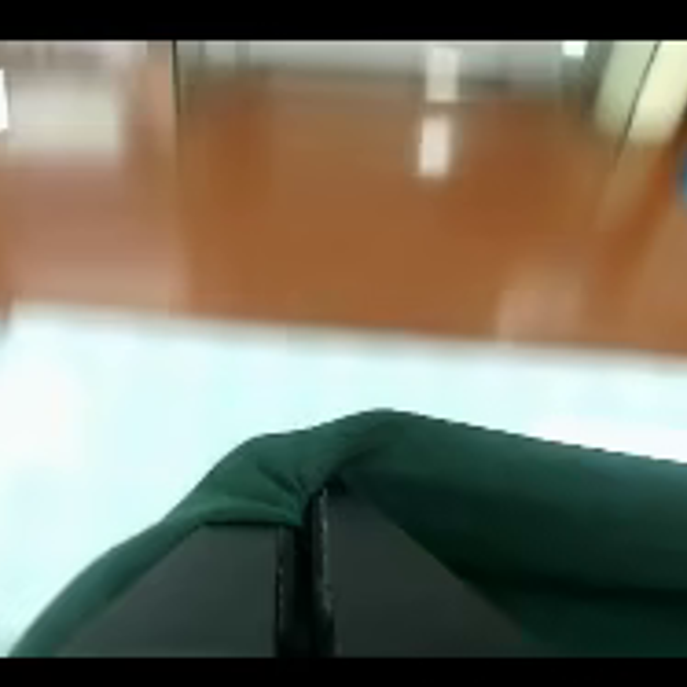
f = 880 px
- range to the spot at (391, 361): 0.91 m.
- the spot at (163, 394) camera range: 0.85 m.
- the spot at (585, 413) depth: 0.89 m.
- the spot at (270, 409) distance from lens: 0.85 m.
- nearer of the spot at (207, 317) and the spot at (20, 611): The spot at (20, 611).
